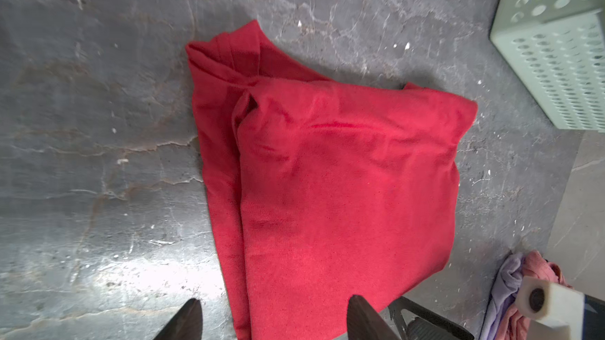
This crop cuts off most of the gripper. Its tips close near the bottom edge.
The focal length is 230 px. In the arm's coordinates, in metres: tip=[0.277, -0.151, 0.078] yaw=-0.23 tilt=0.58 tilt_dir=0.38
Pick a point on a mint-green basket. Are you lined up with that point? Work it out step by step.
Mint-green basket: at (550, 35)
Spot straight below the gripper: (226, 252)
Error right in the picture ≈ 0.312 m
Error up in the picture ≈ 0.162 m
Picture right, in the arm's axes = (cos(yaw), sin(yaw)) = (cos(-0.23), sin(-0.23)) = (0.974, -0.228)
Picture up, in the arm's axes = (-sin(yaw), cos(yaw)) = (0.228, 0.974)
Move = error right * picture right + error up * picture up = 0.312 * (0.974, -0.228) + 0.162 * (0.228, 0.974) = (0.341, 0.087) m
Target = tip + move = (0.277, -0.151) + (0.341, 0.087) = (0.618, -0.064) m
Distance to move = sqrt(0.341^2 + 0.087^2) = 0.352 m
Lined up (within 0.02 m)? 0.352 >= 0.02, so no
